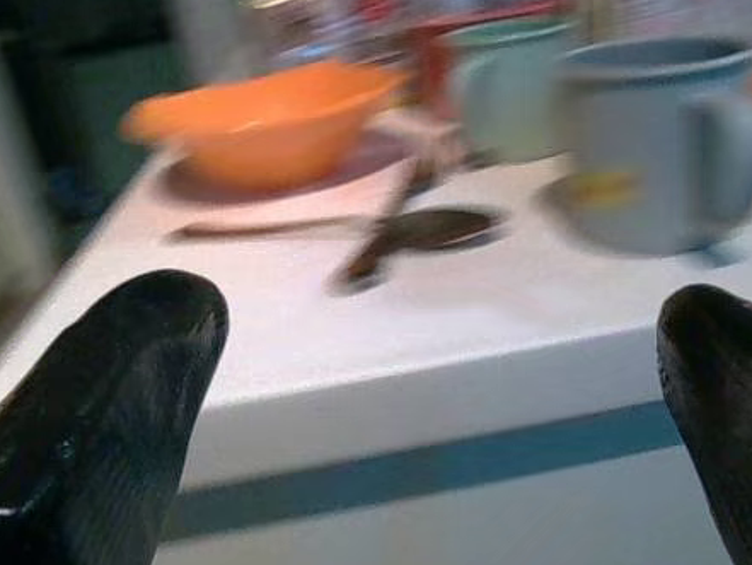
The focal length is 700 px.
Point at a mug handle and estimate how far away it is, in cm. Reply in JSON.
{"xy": [737, 133], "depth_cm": 25.4}
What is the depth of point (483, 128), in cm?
43.6
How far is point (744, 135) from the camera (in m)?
0.253
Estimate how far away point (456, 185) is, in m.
0.423
